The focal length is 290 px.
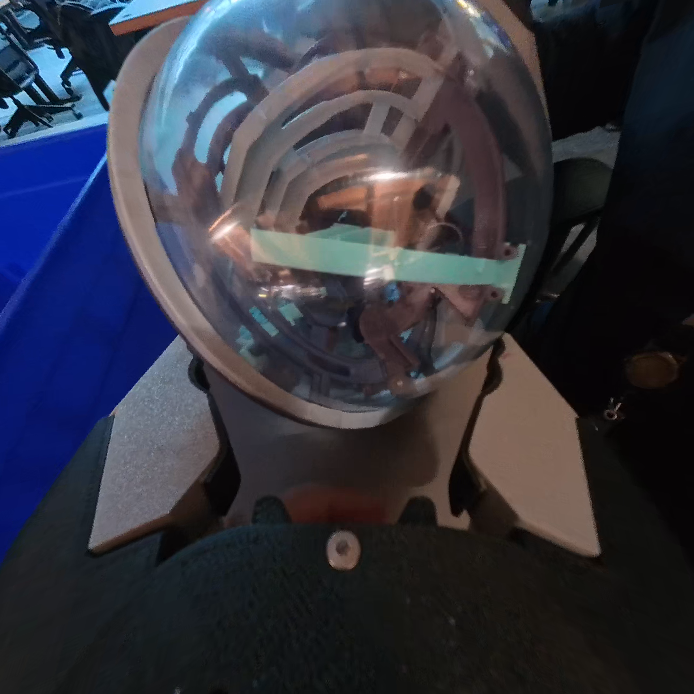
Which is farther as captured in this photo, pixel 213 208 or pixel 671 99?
pixel 671 99

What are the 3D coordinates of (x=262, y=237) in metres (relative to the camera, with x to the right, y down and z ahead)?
(-0.021, -0.027, 0.071)

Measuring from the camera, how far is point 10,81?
2.306 meters

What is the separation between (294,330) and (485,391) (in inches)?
2.48

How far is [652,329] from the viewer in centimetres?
19.9

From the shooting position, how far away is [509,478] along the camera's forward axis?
0.065 metres

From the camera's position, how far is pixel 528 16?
12.6 centimetres

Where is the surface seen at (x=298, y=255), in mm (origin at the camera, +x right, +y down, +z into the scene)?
(-12, -22, 71)

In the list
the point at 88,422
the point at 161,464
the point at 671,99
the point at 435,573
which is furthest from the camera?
the point at 671,99

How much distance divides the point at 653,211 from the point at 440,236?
0.234 metres

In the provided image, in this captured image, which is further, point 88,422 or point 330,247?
point 88,422

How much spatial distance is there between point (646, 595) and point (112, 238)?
244 mm

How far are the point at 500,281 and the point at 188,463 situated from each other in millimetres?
98

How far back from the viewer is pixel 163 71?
7.6cm

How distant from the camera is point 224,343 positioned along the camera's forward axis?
73 millimetres

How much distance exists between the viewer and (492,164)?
0.082m

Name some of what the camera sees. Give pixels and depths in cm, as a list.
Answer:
- maze ball (337, 225): 7.3 cm

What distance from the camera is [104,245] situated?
16.2 cm
